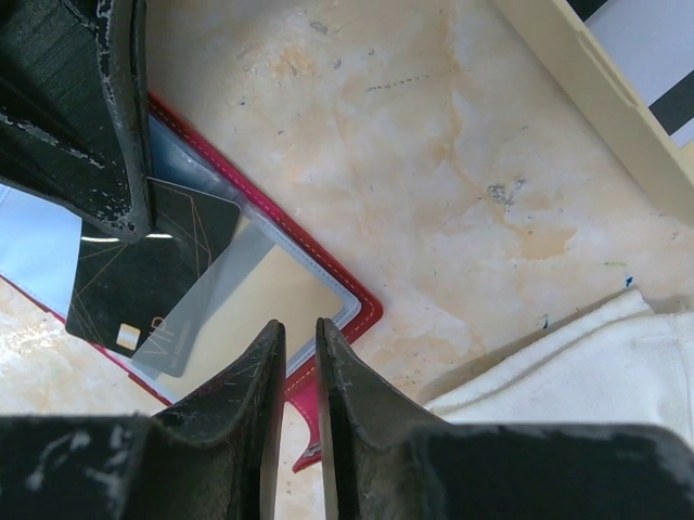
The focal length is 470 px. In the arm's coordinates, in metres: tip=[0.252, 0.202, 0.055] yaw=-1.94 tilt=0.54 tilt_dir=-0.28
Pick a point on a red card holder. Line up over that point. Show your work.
Red card holder: pixel (300, 381)
Going straight down, the gripper lands at: (306, 288)
Offset right in the picture ≈ -0.003 m
Offset up in the picture ≈ -0.046 m
Picture right, in the arm's axes = (cos(yaw), sin(yaw)) = (cos(-1.94), sin(-1.94)) = (-0.361, -0.933)
Picture up, in the arm's axes = (-sin(yaw), cos(yaw)) = (0.933, -0.361)
Move = offset right * picture right + offset up * picture up = -0.003 * (-0.361, -0.933) + (-0.046) * (0.933, -0.361) = (-0.042, 0.019) m
Goal = tip + move = (0.252, 0.202) + (-0.042, 0.019) = (0.210, 0.221) m
Length of the move = sqrt((-0.042)^2 + 0.019^2) = 0.046 m
Lined up before moving (within 0.02 m)? 0.046 >= 0.02, so no
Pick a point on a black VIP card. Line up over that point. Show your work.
Black VIP card: pixel (135, 276)
Going straight down, the gripper lands at: (306, 288)
Offset right in the picture ≈ -0.068 m
Offset up in the picture ≈ 0.002 m
Picture right, in the arm's axes = (cos(yaw), sin(yaw)) = (cos(-1.94), sin(-1.94)) = (-0.361, -0.933)
Picture up, in the arm's axes = (-sin(yaw), cos(yaw)) = (0.933, -0.361)
Move = offset right * picture right + offset up * picture up = -0.068 * (-0.361, -0.933) + 0.002 * (0.933, -0.361) = (0.026, 0.063) m
Goal = tip + move = (0.252, 0.202) + (0.026, 0.063) = (0.278, 0.265) m
Length of the move = sqrt(0.026^2 + 0.063^2) = 0.068 m
Lined up before moving (within 0.02 m)? 0.068 >= 0.02, so no
